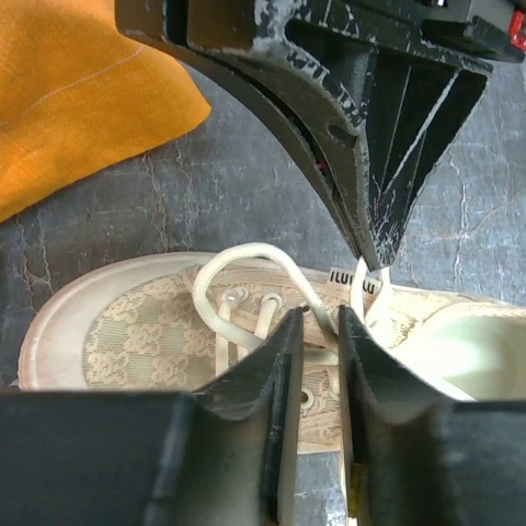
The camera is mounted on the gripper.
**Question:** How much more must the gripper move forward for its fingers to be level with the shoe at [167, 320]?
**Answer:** 0.023 metres.

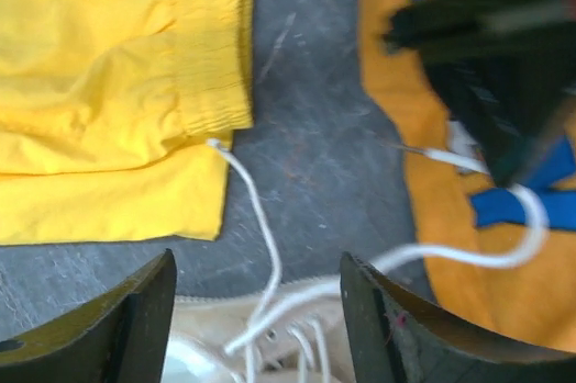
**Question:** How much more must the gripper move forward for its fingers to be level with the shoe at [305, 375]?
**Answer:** 0.015 metres.

